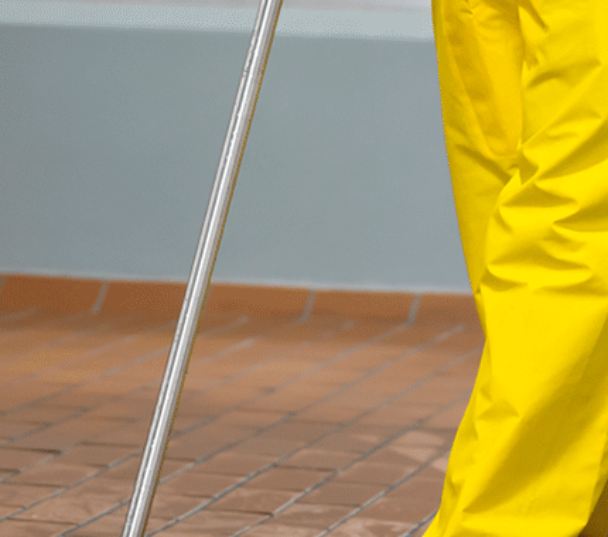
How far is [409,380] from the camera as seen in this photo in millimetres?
8195

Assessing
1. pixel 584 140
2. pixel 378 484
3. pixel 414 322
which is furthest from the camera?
pixel 414 322

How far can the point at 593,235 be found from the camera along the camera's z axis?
160 inches

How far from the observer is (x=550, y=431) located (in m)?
4.11

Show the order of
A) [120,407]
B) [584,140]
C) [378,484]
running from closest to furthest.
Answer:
1. [584,140]
2. [378,484]
3. [120,407]

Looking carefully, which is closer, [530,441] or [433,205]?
[530,441]

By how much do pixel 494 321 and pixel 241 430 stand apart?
3.11m

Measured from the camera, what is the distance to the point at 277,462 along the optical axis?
6.65 meters

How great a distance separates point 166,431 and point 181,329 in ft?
0.35

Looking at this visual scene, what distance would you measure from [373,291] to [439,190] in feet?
0.98

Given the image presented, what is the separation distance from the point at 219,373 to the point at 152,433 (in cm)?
432

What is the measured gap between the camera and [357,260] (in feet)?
32.5

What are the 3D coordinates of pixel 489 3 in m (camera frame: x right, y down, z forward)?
(0.20, -0.29, 4.35)

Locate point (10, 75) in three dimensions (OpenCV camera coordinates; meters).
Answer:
(-0.74, -0.49, 10.05)

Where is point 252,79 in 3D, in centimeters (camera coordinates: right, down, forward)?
(-5, -19, 406)

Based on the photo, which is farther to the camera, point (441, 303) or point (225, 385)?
point (441, 303)

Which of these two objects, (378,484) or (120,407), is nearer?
(378,484)

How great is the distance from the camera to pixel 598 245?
405 cm

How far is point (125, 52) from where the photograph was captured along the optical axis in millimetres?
9951

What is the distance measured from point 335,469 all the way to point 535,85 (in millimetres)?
2515

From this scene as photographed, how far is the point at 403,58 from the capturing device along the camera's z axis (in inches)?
385

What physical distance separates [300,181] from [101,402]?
2311 millimetres

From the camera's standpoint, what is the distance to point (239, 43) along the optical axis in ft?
32.2
